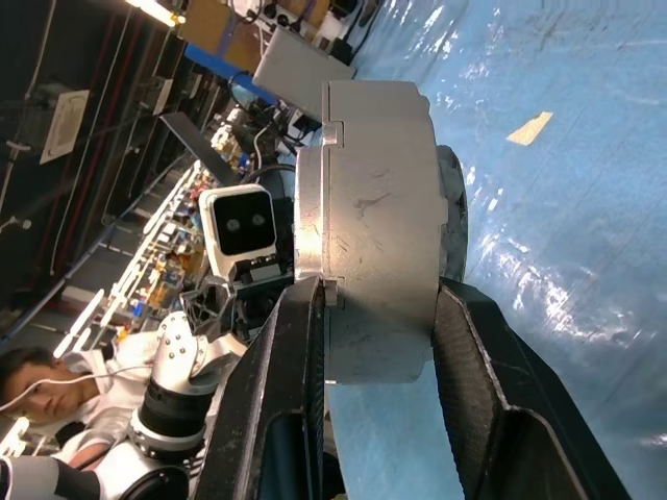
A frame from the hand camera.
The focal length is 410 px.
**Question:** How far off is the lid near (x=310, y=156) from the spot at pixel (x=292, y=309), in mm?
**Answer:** 46 mm

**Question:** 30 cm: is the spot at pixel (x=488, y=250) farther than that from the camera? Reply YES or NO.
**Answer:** NO

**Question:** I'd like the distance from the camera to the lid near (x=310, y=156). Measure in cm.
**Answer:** 10.7 cm

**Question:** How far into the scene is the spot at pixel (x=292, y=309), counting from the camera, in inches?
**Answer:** 3.1 in

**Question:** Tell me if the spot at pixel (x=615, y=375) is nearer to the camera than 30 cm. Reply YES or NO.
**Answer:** YES

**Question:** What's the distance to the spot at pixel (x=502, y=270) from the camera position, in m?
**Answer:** 0.239 m

